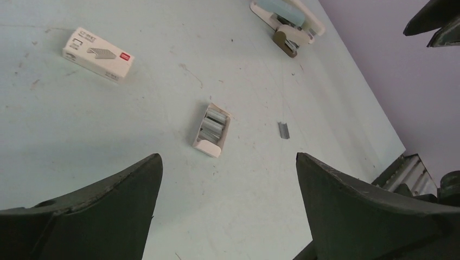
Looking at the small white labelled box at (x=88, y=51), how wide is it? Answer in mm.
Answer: 32 mm
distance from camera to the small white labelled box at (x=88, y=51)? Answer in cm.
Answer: 21.3 cm
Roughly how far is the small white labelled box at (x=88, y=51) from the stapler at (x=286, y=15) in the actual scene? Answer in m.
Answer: 0.371 m
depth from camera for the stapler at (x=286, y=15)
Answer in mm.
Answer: 452 mm
